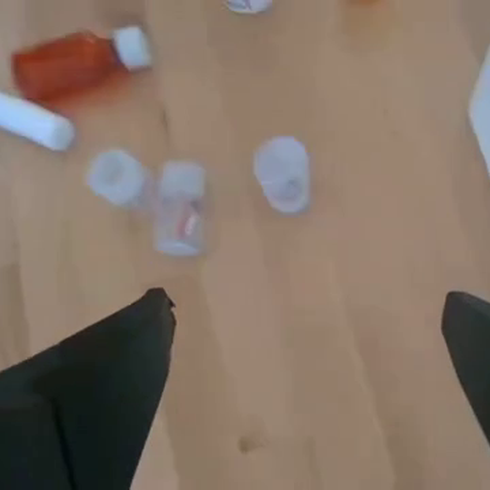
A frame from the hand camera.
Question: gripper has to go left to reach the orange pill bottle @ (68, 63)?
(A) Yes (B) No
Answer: A

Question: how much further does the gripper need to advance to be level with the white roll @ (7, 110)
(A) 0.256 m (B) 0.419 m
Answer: A

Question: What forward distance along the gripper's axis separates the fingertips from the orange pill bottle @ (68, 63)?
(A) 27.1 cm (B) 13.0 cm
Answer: A

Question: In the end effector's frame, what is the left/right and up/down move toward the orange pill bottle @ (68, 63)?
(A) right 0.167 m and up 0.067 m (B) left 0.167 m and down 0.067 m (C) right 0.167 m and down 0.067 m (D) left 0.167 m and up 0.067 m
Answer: D

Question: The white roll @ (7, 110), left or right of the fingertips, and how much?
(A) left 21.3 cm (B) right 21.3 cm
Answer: A

